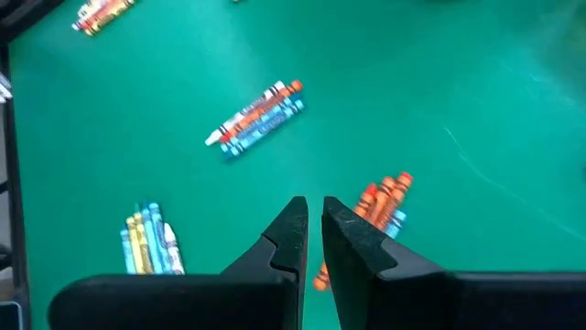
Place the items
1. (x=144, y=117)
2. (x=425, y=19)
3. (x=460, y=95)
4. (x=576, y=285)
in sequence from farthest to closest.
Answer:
(x=144, y=117) > (x=425, y=19) > (x=460, y=95) > (x=576, y=285)

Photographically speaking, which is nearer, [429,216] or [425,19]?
[429,216]

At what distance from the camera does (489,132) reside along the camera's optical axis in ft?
0.71

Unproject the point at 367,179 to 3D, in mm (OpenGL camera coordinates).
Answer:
(60, -14, -234)

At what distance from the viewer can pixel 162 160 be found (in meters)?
0.30

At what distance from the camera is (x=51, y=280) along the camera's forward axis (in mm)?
300

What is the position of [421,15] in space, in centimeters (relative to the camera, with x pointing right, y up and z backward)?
(11.5, 13.0, -26.1)

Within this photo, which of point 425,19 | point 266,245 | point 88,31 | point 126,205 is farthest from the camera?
point 88,31

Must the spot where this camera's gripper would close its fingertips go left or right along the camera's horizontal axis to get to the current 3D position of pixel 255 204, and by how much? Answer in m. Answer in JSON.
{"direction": "left", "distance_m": 0.041}

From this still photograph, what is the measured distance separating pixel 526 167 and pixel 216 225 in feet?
0.79

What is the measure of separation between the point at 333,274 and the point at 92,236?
0.31 metres

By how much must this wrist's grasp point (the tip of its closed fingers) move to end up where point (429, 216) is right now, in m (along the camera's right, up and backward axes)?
(0.089, -0.021, -0.104)

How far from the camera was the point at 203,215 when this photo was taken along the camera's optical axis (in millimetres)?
268

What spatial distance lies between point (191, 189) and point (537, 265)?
0.886 feet

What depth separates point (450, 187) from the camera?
0.21 metres

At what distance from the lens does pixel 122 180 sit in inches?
12.21

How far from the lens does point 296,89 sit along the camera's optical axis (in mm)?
272

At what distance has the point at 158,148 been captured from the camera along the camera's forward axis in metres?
0.31

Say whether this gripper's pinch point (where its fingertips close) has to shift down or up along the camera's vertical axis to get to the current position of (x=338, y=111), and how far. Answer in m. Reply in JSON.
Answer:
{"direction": "up", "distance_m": 0.062}

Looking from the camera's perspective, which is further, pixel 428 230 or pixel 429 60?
pixel 429 60

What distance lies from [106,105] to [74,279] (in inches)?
7.58

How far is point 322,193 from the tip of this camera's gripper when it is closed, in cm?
13.3

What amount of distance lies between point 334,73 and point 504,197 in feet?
0.54

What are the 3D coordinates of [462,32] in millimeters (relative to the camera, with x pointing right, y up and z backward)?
(143, 107, -245)

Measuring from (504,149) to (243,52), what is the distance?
0.820 ft

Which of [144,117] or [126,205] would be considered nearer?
[126,205]

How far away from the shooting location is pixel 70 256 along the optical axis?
0.989 feet
